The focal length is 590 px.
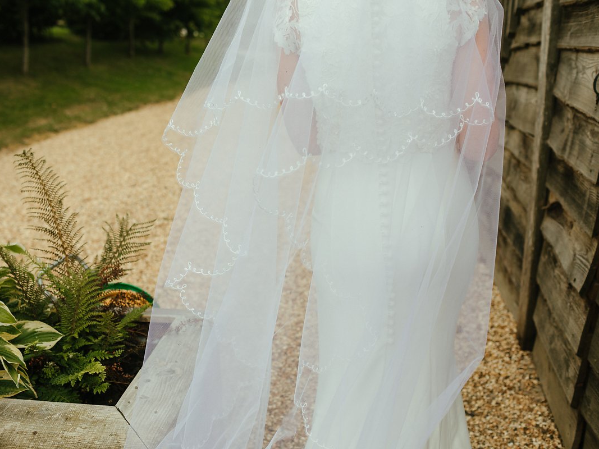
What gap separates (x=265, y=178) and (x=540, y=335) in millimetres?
2410

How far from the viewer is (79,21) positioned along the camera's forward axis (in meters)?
18.6

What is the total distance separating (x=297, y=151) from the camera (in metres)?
1.90

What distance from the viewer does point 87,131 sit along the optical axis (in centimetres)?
1124

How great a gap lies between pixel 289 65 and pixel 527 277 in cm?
255

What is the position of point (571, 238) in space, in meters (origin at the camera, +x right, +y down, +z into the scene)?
(1.37, 0.07, 3.01)

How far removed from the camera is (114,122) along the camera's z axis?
40.1 feet

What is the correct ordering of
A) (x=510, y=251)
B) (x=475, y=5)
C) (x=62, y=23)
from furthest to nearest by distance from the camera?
(x=62, y=23), (x=510, y=251), (x=475, y=5)

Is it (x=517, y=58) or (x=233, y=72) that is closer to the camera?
(x=233, y=72)

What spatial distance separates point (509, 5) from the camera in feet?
16.2

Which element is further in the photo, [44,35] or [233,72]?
[44,35]

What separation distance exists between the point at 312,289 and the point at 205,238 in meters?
0.41

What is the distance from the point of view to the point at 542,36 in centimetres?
358

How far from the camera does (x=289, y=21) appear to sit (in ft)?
5.81

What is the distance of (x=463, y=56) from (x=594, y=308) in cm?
146

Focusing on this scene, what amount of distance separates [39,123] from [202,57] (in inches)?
418

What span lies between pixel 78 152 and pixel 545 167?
7.88m

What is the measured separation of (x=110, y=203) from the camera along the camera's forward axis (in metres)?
7.19

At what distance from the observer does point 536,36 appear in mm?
4106

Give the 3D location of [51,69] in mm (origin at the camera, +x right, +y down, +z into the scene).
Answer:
(-6601, -4128, 15713)

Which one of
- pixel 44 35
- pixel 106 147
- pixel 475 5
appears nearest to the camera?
pixel 475 5

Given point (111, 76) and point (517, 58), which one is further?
point (111, 76)

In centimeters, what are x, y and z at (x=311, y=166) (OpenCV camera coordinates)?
(4, -21, 214)
